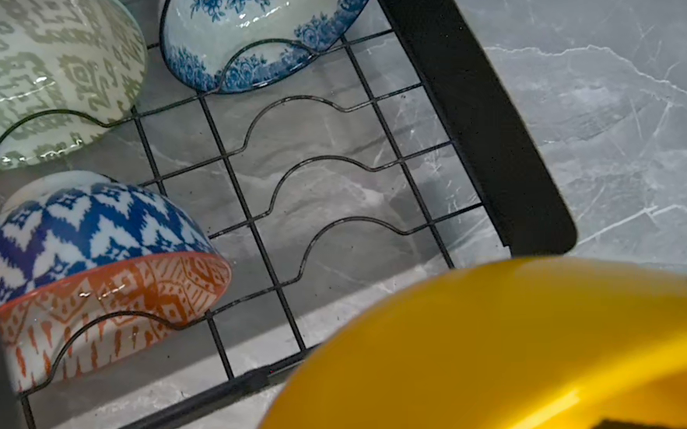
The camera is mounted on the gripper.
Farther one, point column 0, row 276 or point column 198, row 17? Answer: Point column 198, row 17
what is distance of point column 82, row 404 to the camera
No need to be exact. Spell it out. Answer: Twenty-four centimetres
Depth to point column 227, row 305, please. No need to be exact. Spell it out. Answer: Twenty-five centimetres
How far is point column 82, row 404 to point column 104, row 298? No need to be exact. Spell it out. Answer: Five centimetres
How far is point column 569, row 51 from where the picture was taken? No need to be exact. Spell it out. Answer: Thirty-eight centimetres
